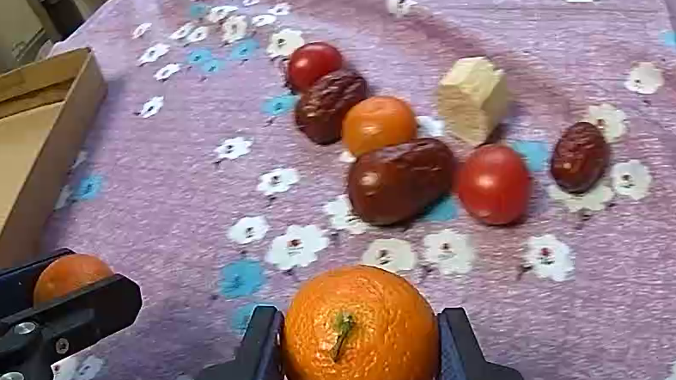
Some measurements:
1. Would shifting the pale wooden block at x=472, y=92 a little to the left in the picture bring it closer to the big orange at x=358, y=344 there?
yes
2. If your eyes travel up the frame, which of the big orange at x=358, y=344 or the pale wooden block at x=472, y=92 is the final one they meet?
the pale wooden block
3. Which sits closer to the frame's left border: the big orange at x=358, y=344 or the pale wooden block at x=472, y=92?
the big orange
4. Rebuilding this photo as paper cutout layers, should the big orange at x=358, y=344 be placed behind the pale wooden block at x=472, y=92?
no
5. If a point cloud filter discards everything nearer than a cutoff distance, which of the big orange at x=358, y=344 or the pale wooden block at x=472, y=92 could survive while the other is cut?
the pale wooden block
